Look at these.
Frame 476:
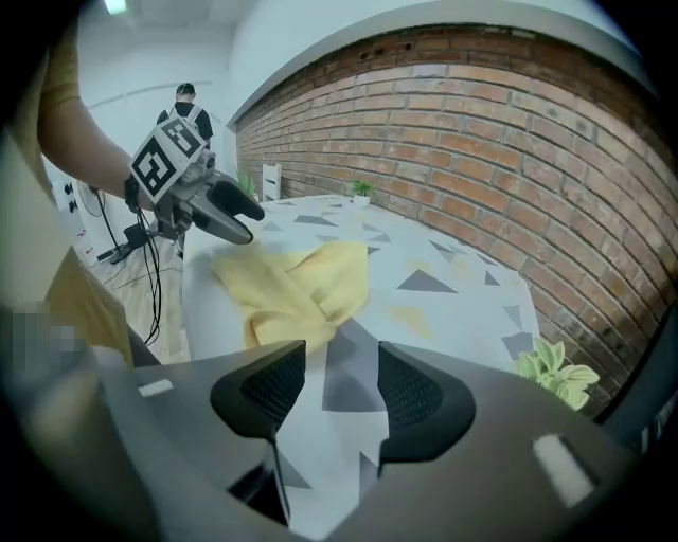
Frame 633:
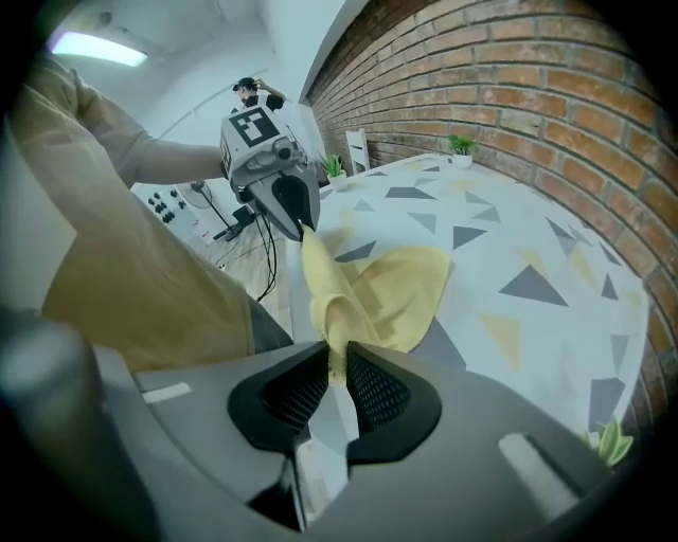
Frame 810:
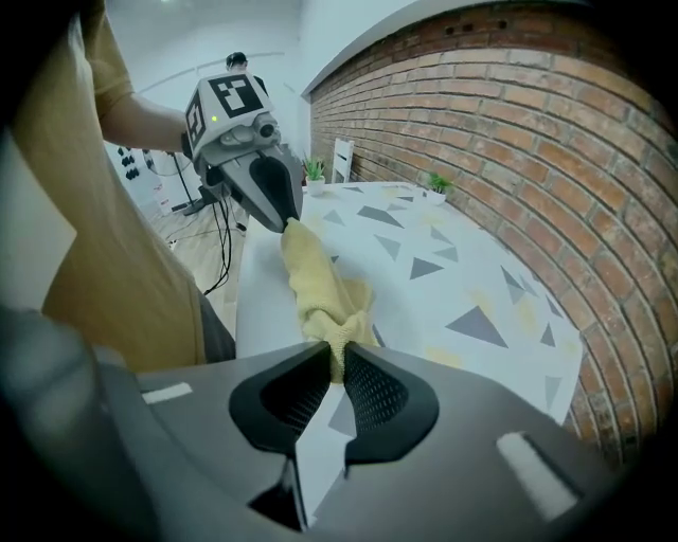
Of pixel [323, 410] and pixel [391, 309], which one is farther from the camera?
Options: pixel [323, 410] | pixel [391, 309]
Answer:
pixel [391, 309]
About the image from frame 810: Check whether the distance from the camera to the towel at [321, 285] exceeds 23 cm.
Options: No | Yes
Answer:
No
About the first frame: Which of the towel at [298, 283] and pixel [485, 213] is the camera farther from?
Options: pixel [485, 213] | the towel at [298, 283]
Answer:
pixel [485, 213]
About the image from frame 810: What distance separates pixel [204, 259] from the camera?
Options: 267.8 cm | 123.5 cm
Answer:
123.5 cm
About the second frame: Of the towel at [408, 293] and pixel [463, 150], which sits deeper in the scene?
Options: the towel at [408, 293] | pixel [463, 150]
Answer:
pixel [463, 150]
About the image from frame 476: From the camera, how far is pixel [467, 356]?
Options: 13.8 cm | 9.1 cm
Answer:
13.8 cm
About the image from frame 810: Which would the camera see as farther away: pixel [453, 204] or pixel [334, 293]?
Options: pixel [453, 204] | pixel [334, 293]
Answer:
pixel [453, 204]
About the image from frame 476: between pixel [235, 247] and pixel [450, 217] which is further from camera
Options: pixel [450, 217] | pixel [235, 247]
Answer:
pixel [450, 217]
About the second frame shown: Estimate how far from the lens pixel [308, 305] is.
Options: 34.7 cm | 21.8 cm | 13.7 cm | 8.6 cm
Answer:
21.8 cm
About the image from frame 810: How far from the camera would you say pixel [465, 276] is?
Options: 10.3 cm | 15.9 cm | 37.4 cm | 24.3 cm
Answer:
24.3 cm
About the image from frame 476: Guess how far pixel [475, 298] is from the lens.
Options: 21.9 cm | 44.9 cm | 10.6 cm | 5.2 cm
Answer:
21.9 cm
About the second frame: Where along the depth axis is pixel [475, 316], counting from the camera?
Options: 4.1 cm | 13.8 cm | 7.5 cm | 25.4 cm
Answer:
13.8 cm
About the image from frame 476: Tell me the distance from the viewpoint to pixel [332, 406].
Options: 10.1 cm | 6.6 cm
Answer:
10.1 cm
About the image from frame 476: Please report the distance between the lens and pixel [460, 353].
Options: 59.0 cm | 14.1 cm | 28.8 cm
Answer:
14.1 cm
